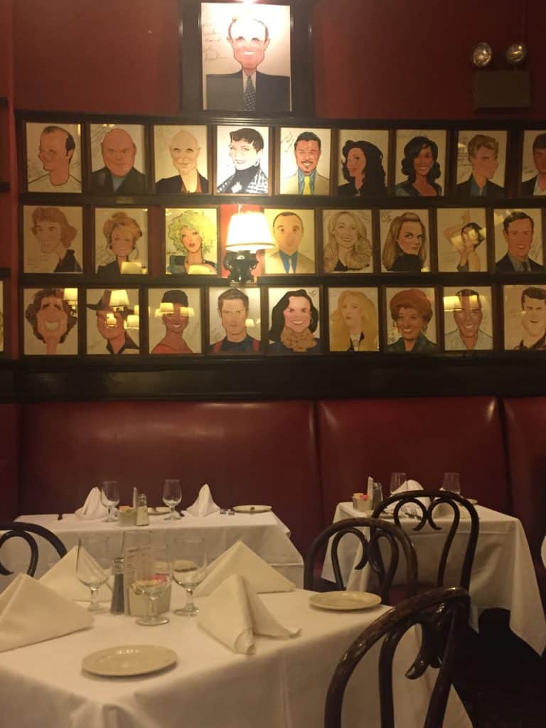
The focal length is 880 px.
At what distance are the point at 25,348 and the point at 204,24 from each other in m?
2.27

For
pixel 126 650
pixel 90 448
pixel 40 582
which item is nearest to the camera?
pixel 126 650

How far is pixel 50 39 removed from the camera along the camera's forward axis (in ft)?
17.3

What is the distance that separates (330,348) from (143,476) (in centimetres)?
139

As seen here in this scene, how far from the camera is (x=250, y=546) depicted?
13.0 ft

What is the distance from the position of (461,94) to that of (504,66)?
1.12ft

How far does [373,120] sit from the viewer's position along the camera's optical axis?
5.50 m

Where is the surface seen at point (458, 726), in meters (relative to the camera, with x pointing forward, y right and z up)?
(2.21, 0.47, -0.91)

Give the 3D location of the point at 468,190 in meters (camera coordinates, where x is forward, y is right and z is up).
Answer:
(5.62, 1.25, 1.11)

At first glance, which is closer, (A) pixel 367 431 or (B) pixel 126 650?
(B) pixel 126 650

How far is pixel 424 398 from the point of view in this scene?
542 cm

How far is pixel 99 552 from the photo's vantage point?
93.4 inches

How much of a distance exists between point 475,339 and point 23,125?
307 cm

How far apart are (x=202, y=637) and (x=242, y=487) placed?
10.3 feet

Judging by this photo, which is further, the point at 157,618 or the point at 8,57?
the point at 8,57

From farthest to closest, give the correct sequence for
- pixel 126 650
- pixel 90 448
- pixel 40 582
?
pixel 90 448, pixel 40 582, pixel 126 650

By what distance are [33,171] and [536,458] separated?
3478 millimetres

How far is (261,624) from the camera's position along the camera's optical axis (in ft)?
6.46

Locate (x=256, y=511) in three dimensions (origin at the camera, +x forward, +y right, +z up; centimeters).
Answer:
(433, -8, -73)

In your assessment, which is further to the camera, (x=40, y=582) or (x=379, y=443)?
(x=379, y=443)

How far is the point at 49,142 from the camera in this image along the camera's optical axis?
524 cm

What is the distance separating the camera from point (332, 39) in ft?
18.2

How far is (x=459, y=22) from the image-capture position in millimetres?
5645
